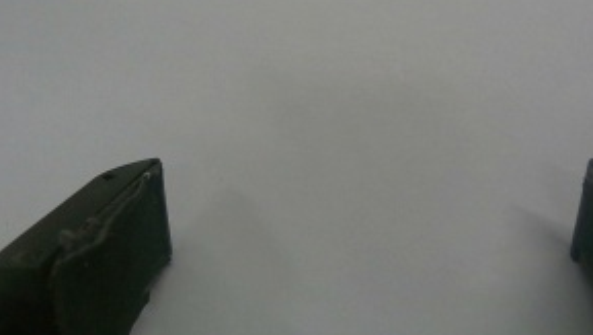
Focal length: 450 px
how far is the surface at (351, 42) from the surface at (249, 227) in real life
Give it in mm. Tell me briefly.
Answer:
Just about 67 millimeters.
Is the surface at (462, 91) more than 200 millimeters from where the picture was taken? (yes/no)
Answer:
no
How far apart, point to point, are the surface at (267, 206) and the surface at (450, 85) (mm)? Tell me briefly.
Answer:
62 millimeters
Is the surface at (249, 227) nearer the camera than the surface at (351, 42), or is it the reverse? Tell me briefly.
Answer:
Pretty sure it's the surface at (249, 227).
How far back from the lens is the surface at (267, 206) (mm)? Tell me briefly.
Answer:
108 millimeters.
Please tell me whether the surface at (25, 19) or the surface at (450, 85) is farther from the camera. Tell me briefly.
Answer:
That would be the surface at (25, 19).
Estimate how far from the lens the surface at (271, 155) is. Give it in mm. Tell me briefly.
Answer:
About 115 millimeters from the camera.
